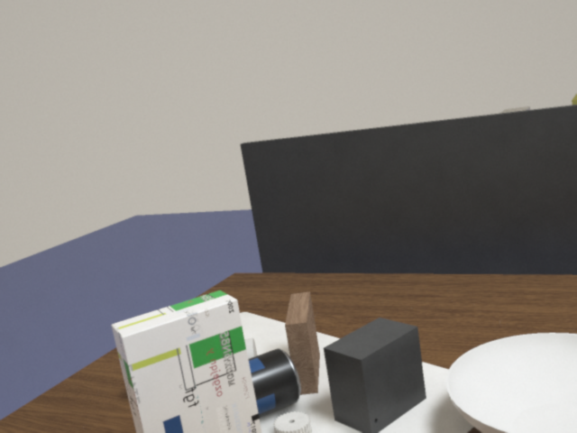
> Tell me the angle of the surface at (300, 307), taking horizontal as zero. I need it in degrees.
Approx. 0°
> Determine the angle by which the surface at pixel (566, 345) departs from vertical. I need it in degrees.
Approx. 28°
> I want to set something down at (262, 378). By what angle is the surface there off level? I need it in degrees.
Approx. 51°
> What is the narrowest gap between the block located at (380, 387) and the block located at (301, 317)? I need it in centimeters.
Approx. 6cm
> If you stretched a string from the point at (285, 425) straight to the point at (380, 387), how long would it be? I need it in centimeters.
Approx. 11cm
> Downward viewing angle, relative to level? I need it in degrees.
Approx. 12°
